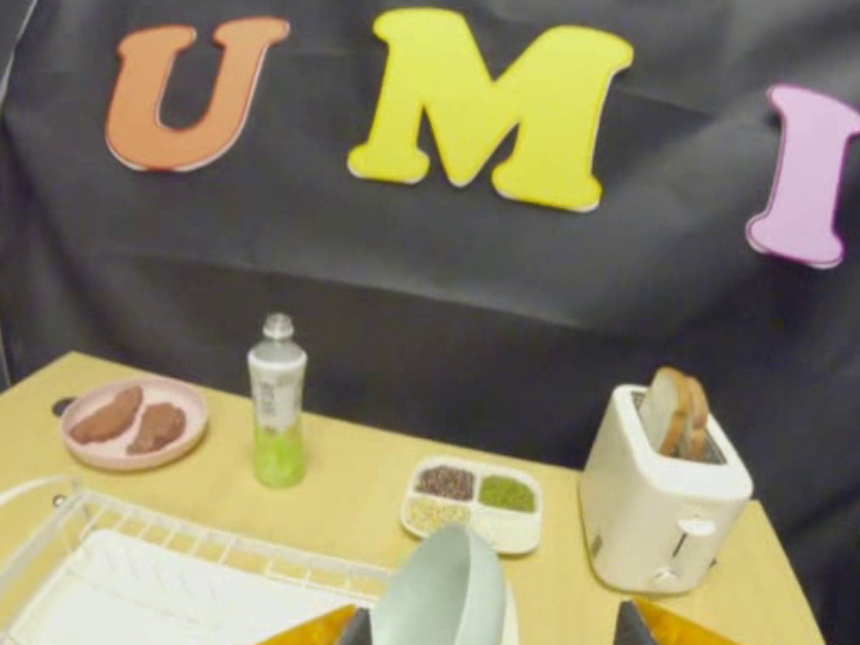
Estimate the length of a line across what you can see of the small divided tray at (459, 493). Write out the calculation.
Physical span ~ 16.3 cm
Edges: (405, 490), (541, 517)
Apparent span = sqrt((541 - 405)**2 + (517 - 490)**2) = 139 px
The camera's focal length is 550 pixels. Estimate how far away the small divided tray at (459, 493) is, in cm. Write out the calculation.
Depth = focal length * physical span / apparent span = 550 * 16.3 / 139 = 64.5 cm
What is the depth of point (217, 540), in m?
0.41
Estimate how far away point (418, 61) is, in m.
0.59
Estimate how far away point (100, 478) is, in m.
0.51
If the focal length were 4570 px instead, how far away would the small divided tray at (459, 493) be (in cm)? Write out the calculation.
Depth = focal length * physical span / apparent span = 4570 * 16.3 / 139 = 535.9 cm
